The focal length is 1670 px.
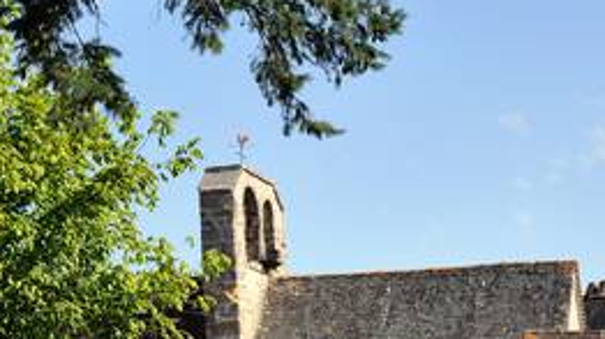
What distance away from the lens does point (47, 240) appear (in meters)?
20.0

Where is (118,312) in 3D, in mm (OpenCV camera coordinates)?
(-2268, 1768, 20508)

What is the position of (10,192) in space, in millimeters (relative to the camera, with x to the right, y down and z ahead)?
(-3542, 278, 20118)

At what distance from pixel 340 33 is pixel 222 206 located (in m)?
18.3

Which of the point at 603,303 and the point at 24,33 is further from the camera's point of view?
the point at 603,303

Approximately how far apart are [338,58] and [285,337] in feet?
60.4

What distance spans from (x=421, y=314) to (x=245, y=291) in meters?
3.42

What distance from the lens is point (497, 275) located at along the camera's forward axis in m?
32.4

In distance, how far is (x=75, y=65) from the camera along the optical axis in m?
13.5

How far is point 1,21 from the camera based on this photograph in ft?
67.8

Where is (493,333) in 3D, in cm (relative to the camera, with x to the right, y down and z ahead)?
(357, 308, 3135)

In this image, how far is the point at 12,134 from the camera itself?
20.9 metres

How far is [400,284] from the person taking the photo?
32.9 m

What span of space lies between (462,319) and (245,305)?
4.19 meters

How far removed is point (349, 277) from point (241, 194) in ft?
9.04

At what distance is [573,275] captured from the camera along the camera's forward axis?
31.9 m

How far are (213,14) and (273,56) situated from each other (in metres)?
0.85

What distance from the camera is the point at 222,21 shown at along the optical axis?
13.8 m

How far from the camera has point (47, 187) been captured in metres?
20.4
